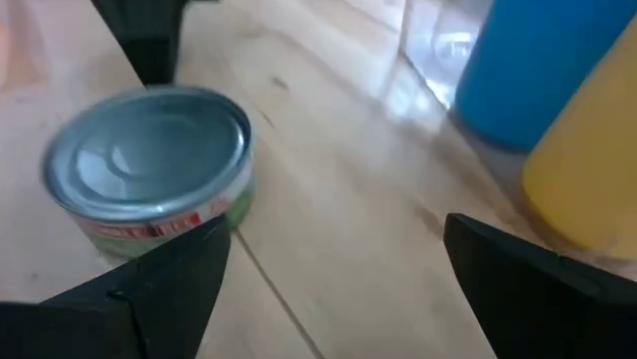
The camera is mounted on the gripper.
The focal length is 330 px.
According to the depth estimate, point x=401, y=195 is 7.2 inches from the camera.
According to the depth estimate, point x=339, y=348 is 5.0 inches from the camera.
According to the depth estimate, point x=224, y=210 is 5.6 inches from the camera.
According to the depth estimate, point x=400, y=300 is 5.6 inches from the camera.
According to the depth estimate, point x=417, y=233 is 6.6 inches from the camera.
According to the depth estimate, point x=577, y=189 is 5.6 inches from the camera.
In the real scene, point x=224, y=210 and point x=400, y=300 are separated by 3.3 inches, point to point.
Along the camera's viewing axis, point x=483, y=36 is 7.2 inches out.
